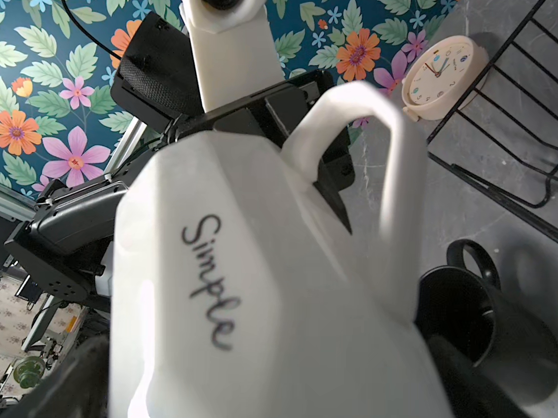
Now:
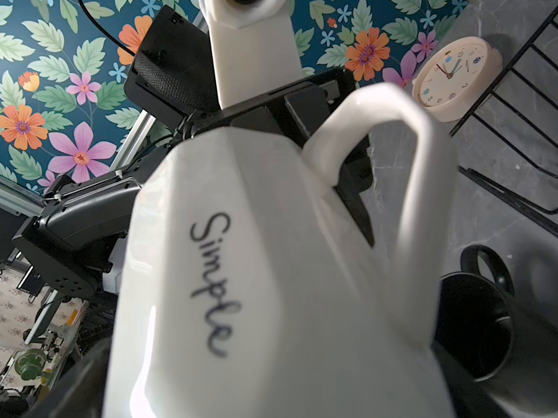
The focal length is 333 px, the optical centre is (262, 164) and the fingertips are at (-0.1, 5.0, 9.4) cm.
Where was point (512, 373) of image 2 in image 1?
[497, 364]
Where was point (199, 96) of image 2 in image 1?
[184, 100]
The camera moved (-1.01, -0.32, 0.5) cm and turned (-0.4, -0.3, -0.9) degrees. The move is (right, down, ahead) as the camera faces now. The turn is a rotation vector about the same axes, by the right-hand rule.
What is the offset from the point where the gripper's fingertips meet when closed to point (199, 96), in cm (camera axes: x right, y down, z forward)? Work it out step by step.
Match in image 1: (184, 100)
Lens distortion: small
Without the rotation = (184, 100) rotated by (0.4, 0.3, 0.9) degrees = (187, 96)
Parallax in x = 187 - 199 = -12 px
Pixels from centre = 187 - 262 = -75 px
Depth = (focal length * move right - pixels from centre * move ahead) / parallax = (333 * (-1.01) - (-75) * 0.5) / (-12) = (-336.33 - (-37.5)) / (-12) = -298.83 / (-12) = 24.9 cm
Right of the camera ~ -4.8 cm
Down from the camera ~ -4.7 cm
From the fingertips = (right, down, depth) - fingertips = (-4.8, -4.7, 24.9) - (-0.1, 5.0, 9.4) = (-4.7, -9.7, 15.5) cm
Would closing now pinch that exact spot? no
